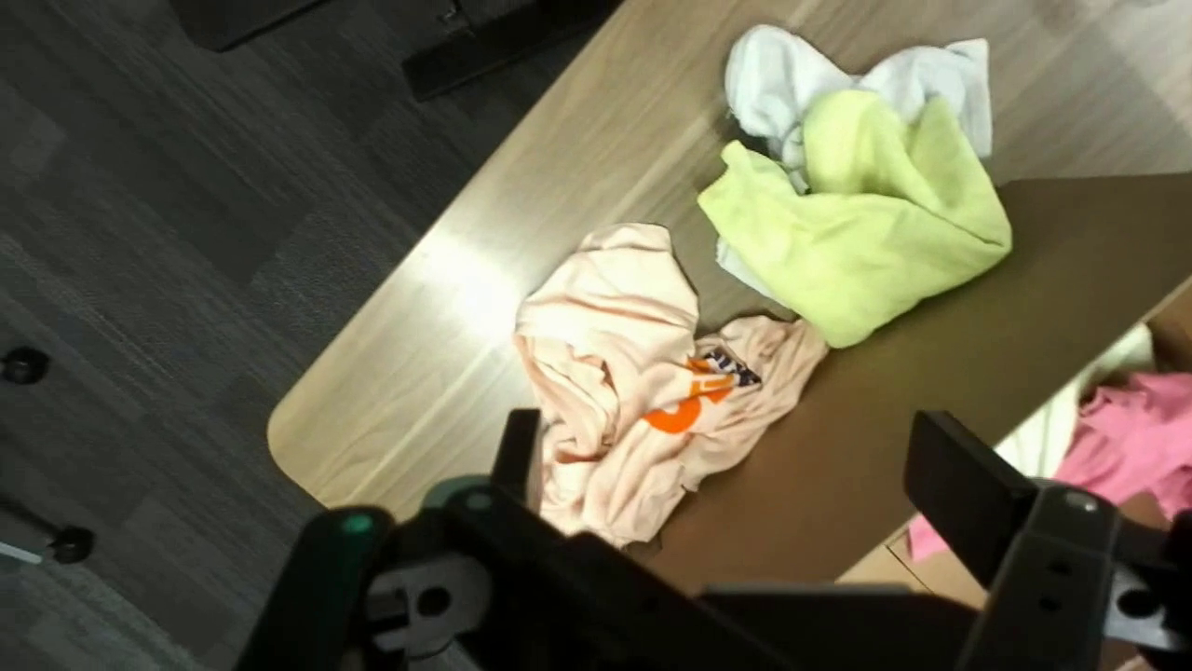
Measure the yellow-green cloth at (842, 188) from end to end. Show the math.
True size: about 16.3 cm
Opposite edges: (804, 120), (909, 308)
Size in the image = sqrt((909 - 804)^2 + (308 - 120)^2) = 215 px
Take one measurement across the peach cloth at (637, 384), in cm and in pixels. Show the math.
True size: about 21.5 cm
Opposite edges: (538, 290), (725, 468)
Size in the image = sqrt((725 - 538)^2 + (468 - 290)^2) = 258 px
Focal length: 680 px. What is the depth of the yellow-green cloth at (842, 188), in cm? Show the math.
Depth = focal length * true size / size in the image = 680 * 16.3 / 215 = 51.6 cm
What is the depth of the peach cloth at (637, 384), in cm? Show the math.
Depth = focal length * true size / size in the image = 680 * 21.5 / 258 = 56.7 cm
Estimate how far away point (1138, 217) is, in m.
0.393
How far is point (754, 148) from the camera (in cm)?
57.4
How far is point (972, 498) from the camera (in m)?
0.133
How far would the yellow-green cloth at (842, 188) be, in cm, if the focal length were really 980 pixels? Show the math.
Depth = focal length * true size / size in the image = 980 * 16.3 / 215 = 74.3 cm
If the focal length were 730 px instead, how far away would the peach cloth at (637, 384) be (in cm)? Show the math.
Depth = focal length * true size / size in the image = 730 * 21.5 / 258 = 60.8 cm
